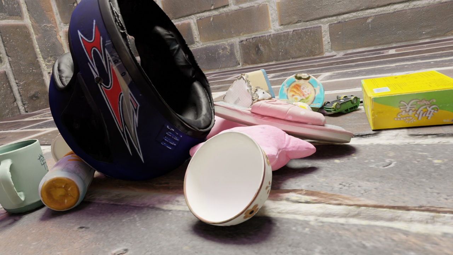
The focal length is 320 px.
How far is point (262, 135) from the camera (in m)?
0.495
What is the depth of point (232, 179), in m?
0.369
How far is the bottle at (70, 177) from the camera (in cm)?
57.9
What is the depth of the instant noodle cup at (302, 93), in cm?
84.3
